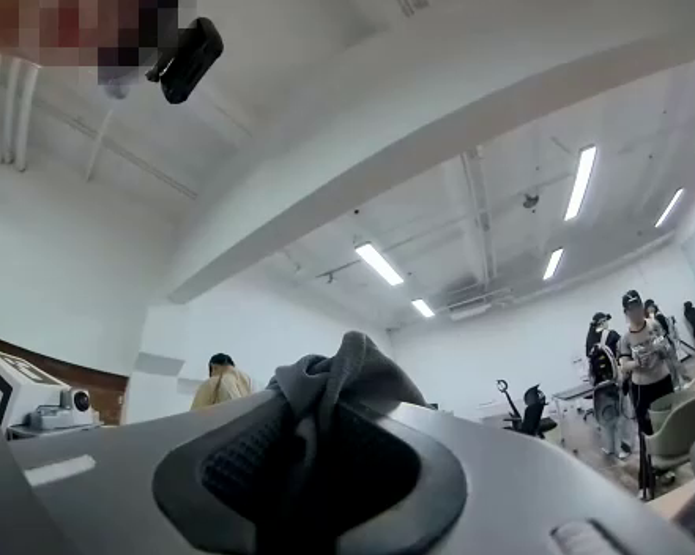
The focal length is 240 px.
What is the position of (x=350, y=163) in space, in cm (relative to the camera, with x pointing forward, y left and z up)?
(101.4, -2.3, 51.3)

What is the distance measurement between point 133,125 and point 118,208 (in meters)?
0.905

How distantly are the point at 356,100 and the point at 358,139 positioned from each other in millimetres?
369

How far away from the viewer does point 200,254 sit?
5.329 feet

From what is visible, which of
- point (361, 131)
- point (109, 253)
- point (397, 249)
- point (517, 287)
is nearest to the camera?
point (361, 131)

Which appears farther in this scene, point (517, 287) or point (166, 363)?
point (517, 287)

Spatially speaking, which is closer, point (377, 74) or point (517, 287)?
point (377, 74)

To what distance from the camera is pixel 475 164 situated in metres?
2.451

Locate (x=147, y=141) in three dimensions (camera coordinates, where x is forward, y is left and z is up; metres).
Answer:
(1.593, 1.860, 1.298)

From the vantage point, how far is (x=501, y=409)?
14.617 ft

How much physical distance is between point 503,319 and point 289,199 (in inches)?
223.46

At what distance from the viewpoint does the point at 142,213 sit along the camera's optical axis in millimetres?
2017

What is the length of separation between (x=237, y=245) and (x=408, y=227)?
2606 millimetres

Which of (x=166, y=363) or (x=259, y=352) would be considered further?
(x=259, y=352)

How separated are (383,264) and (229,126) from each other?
7.626 ft

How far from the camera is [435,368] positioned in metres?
5.522

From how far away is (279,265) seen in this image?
3512mm

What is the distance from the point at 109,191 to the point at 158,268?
3.421 feet

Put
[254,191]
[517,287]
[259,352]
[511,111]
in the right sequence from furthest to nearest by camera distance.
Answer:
1. [517,287]
2. [259,352]
3. [254,191]
4. [511,111]

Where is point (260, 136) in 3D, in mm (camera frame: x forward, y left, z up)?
(1713, 696, 1177)

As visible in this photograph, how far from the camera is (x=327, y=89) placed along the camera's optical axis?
1395 millimetres

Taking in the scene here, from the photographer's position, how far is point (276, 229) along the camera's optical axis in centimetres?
128.9

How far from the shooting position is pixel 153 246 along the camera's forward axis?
2.048 m
